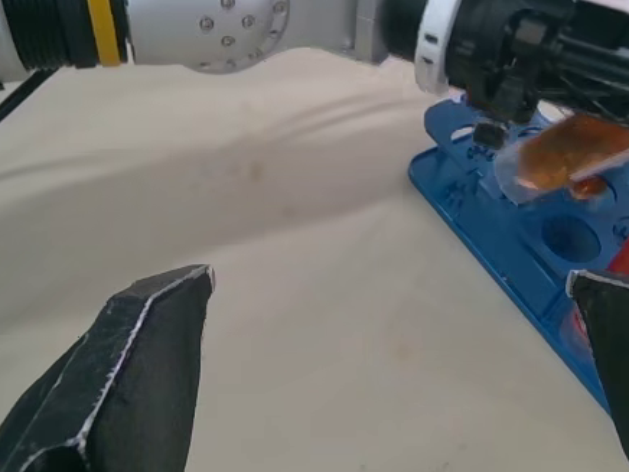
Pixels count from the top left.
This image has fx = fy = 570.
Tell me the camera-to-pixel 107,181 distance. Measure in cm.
Approximately 31.1 centimeters
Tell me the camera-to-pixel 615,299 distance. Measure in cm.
Approximately 8.6 centimeters
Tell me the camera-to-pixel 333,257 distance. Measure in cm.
Approximately 29.3 centimeters
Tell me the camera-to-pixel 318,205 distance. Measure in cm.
Approximately 31.3 centimeters
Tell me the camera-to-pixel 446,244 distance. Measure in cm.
Approximately 30.4 centimeters
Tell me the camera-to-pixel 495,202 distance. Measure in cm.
Approximately 27.3 centimeters
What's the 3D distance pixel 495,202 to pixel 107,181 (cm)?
Approximately 20.3 centimeters
